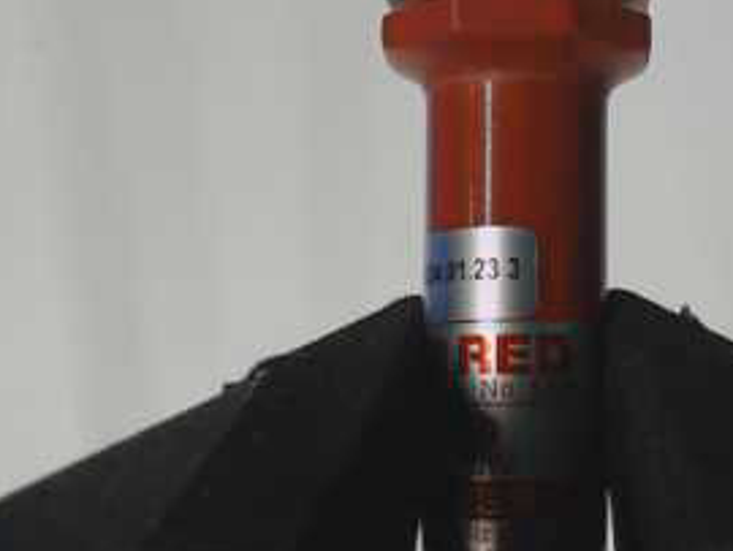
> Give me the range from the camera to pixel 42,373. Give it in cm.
27.4
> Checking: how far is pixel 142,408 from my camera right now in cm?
27.3
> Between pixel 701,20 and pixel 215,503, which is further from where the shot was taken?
pixel 701,20
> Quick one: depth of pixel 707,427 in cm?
10.8
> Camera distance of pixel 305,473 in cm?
10.1
